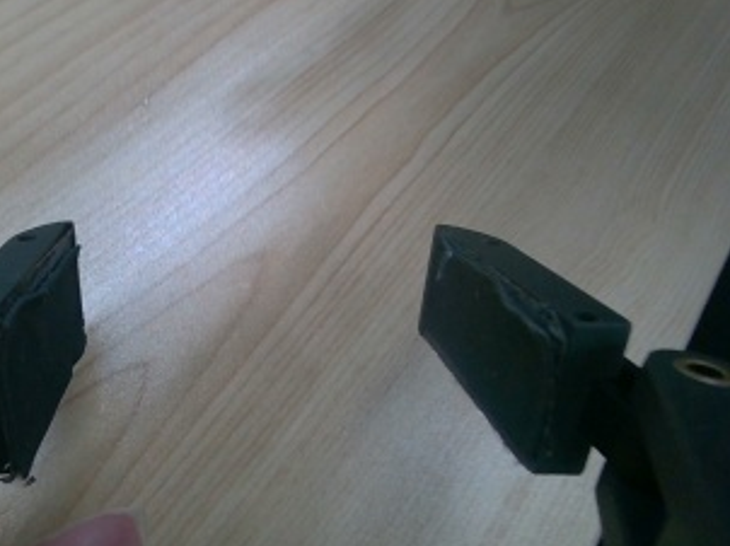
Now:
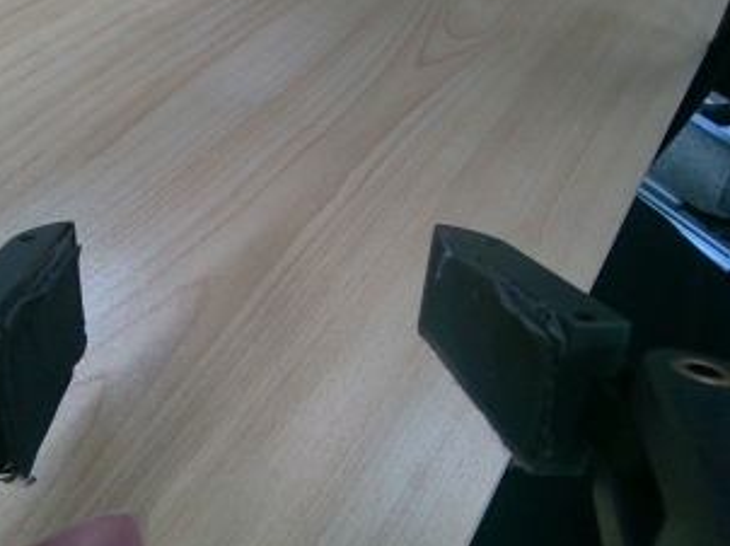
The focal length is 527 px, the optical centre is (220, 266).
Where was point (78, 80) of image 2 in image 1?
[116, 21]
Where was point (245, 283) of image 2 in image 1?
[309, 259]
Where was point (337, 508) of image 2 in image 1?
[420, 530]
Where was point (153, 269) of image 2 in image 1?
[202, 239]
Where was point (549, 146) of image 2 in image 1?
[664, 105]
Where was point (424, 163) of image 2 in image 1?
[515, 123]
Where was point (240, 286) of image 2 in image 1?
[303, 262]
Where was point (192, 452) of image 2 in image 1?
[248, 458]
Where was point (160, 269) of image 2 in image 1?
[210, 240]
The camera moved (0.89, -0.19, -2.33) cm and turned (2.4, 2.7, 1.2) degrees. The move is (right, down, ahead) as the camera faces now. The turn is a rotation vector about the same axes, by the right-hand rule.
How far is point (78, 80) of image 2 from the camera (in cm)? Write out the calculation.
Same point in image 1: (116, 21)
Lens distortion: small
Without the rotation = (116, 21) rotated by (-2.4, -2.7, -1.2) degrees = (87, 47)
Disparity in y = 47 - 80 = -33 px
Pixels from centre = 47 - 266 = -219 px
Depth = (focal length × move down - pixels from centre × move ahead) / disparity = (527 × (-0.19) - (-219) × (-2.33)) / (-33) = (-100.13 - 510.27) / (-33) = -610.4 / (-33) = 18.5 cm
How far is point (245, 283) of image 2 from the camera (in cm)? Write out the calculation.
Same point in image 1: (309, 259)
Lens distortion: small
Without the rotation = (309, 259) rotated by (-2.4, -2.7, -1.2) degrees = (284, 279)
Disparity in x = 284 - 245 = 39 px
Pixels from centre = 284 - 220 = 64 px
Depth = (focal length × move right - pixels from centre × move ahead) / disparity = (527 × 0.89 - 64 × (-2.33)) / 39 = (469.03 - (-149.12)) / 39 = 618.15 / 39 = 15.8 cm
